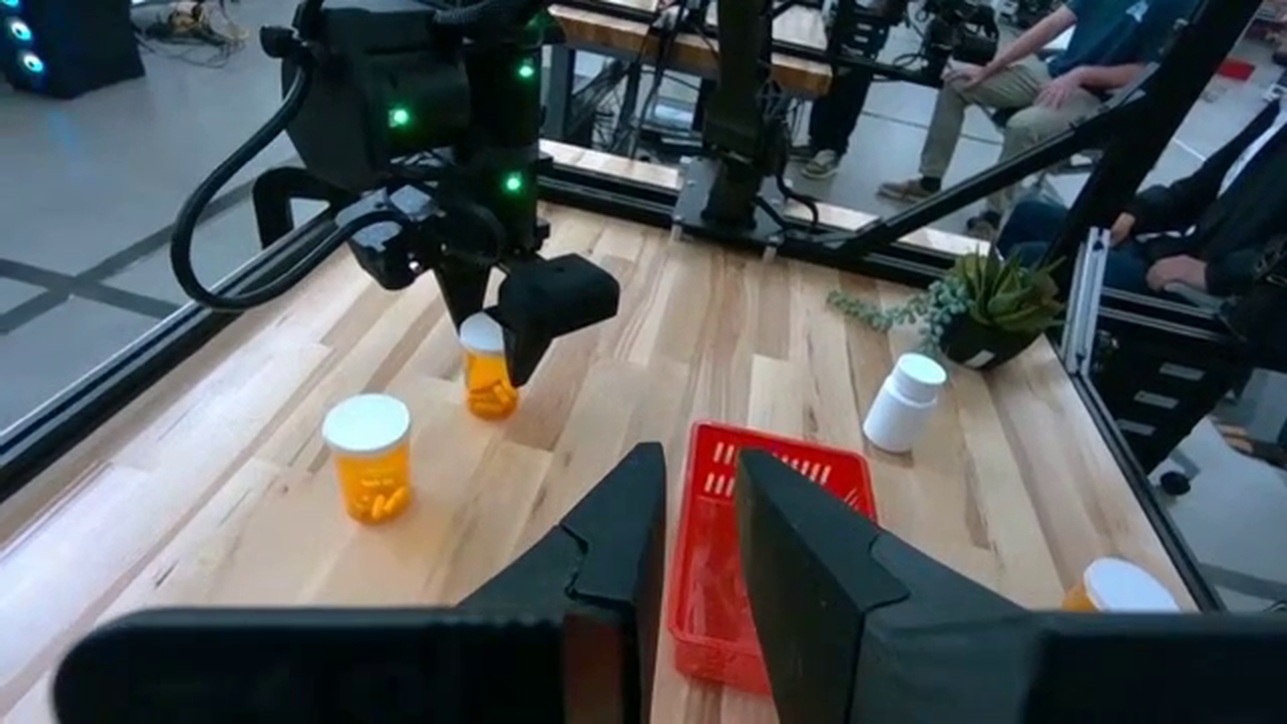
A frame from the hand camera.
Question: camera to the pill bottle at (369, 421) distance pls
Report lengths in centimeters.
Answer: 35.7 centimeters

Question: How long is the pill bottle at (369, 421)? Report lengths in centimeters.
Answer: 7.7 centimeters

